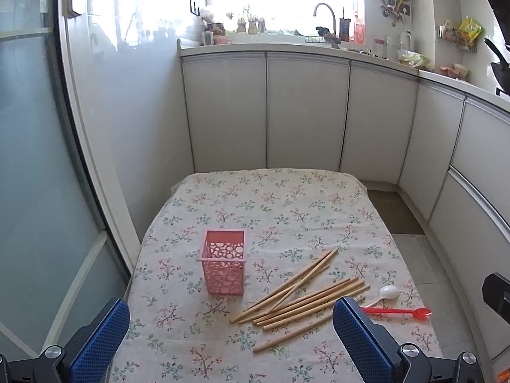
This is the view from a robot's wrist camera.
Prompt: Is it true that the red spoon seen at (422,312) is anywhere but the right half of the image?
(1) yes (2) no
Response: 2

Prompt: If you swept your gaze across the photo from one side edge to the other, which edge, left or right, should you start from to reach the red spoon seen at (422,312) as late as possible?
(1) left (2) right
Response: 1

